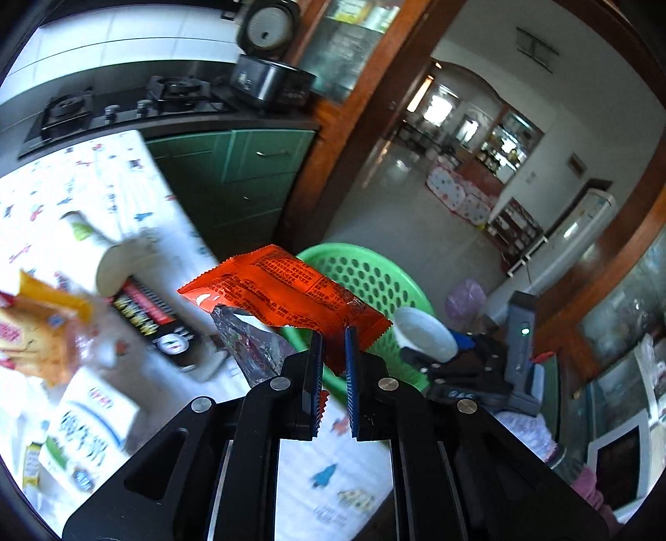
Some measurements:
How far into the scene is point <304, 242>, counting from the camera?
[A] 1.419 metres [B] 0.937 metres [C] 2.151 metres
A
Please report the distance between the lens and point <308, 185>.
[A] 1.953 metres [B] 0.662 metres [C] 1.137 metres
C
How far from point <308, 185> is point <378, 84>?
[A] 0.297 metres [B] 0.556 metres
B
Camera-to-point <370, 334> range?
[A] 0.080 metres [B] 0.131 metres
B
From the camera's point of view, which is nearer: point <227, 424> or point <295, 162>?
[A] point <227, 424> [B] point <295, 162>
A
